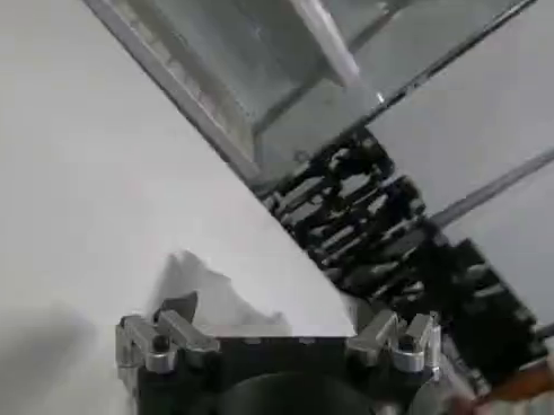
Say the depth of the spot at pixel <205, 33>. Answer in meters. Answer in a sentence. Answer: The depth is 1.188 meters.
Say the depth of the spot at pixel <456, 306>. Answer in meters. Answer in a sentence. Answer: The depth is 1.706 meters.
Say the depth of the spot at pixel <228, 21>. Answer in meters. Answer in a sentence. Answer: The depth is 1.179 meters.
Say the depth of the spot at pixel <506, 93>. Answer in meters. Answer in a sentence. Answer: The depth is 1.681 meters.
